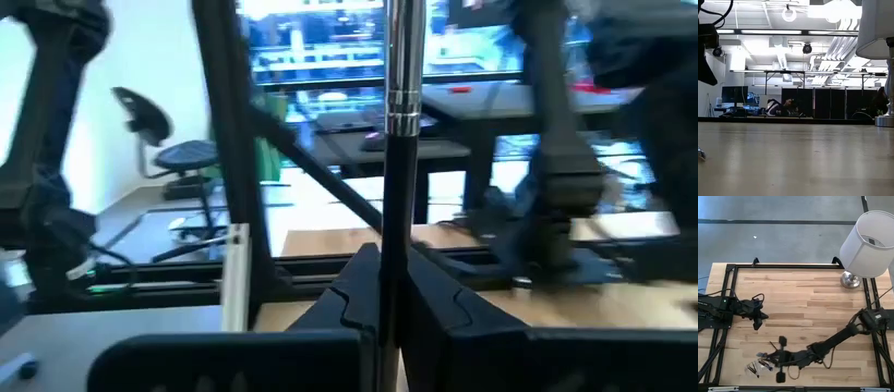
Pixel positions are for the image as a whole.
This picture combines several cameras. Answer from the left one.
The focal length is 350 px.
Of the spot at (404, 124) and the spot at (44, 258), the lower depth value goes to the spot at (404, 124).
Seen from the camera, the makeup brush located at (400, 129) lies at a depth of 0.07 meters.
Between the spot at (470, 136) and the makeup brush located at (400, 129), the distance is 0.73 meters.
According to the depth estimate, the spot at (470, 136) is 0.76 meters from the camera.
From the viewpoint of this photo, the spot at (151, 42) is 2.61 meters away.
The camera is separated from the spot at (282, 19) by 2.94 meters.
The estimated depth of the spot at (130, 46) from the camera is 2.54 meters.
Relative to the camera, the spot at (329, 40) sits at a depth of 2.97 meters.
